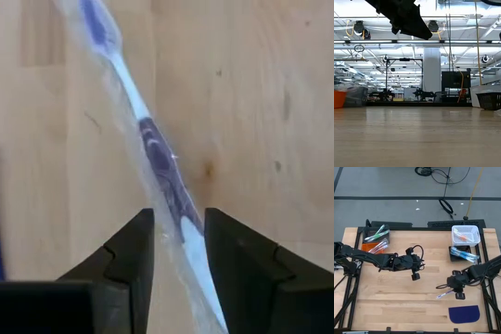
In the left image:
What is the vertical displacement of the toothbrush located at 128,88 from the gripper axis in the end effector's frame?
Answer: 4.1 cm up
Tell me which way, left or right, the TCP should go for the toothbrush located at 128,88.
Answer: left
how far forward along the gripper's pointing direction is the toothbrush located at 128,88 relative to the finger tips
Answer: 5.2 cm
